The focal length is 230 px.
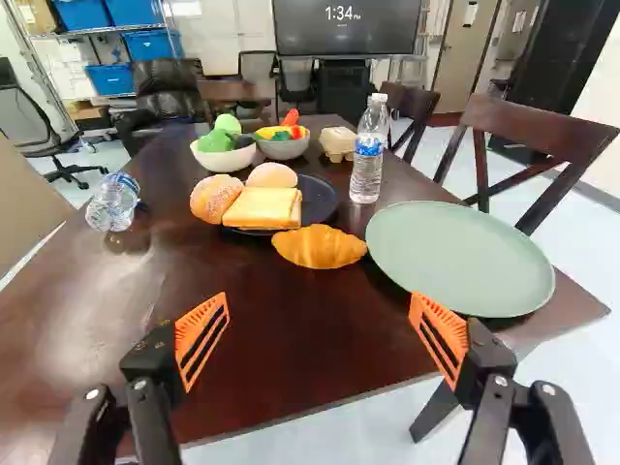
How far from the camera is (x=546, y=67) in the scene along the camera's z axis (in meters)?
2.091

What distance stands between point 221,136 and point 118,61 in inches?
155.10

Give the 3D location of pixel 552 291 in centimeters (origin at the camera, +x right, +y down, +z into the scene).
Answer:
(28.1, 5.5, 27.2)

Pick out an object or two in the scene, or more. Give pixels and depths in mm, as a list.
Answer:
- orange-brown croissant [320, 247]: 320 mm
- green plate [461, 258]: 341 mm
- grey bowl [283, 148]: 619 mm
- white bowl [223, 158]: 552 mm
- dark table [261, 320]: 272 mm
- dark plate [324, 199]: 482 mm

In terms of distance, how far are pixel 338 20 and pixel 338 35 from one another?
0.403 ft

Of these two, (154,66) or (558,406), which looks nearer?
(558,406)

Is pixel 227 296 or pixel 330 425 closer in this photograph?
pixel 227 296

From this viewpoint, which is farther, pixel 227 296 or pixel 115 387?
pixel 227 296

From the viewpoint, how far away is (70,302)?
285 mm

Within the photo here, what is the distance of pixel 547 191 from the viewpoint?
0.509m

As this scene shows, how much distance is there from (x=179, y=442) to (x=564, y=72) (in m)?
3.494

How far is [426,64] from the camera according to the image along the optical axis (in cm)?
395.3

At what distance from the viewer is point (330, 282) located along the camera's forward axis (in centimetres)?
31.6

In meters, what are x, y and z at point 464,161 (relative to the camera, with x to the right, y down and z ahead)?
(1.664, -0.959, 2.623)

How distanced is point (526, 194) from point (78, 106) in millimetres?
5062

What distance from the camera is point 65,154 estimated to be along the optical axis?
2.893 metres

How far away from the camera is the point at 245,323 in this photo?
0.269m

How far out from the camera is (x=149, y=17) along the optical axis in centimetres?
208.1
